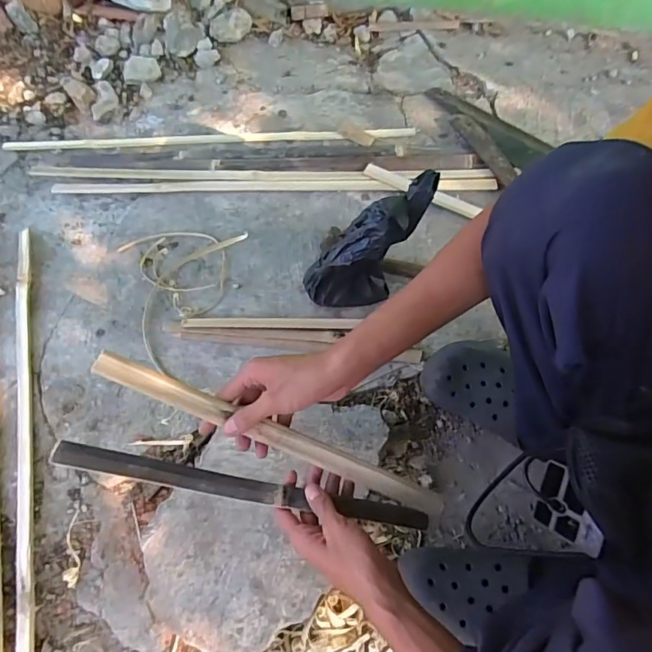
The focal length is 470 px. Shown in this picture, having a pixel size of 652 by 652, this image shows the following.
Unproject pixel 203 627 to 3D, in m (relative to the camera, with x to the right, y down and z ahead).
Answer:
(-0.147, 0.364, 0.574)

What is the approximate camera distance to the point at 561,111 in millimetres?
1002

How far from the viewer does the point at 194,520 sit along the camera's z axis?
623 millimetres

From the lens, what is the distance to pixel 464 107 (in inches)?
39.39

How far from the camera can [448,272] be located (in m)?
0.47

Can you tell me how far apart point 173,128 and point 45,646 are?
0.98 meters

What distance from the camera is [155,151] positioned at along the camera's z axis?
101.8 centimetres

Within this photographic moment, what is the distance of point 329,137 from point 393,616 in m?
0.88

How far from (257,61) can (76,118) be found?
443 mm

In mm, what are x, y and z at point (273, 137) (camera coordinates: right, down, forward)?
(-111, -401, 1012)

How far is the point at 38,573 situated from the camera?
66.4 centimetres

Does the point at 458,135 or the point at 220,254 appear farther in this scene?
the point at 458,135

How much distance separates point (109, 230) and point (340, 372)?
688 millimetres

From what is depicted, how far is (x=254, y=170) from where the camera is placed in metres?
0.96

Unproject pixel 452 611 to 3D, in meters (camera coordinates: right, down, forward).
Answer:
(0.150, 0.338, 0.563)

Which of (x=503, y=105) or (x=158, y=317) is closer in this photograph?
(x=158, y=317)

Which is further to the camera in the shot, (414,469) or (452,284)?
(414,469)

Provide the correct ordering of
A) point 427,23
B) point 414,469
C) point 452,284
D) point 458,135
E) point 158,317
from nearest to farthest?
point 452,284 < point 414,469 < point 158,317 < point 458,135 < point 427,23

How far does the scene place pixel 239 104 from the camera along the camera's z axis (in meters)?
1.09

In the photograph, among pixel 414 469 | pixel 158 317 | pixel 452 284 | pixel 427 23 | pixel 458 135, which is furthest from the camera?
pixel 427 23

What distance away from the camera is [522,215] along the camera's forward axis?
0.32 m

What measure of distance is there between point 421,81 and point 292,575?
1.01 m

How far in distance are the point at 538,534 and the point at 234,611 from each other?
0.42 meters
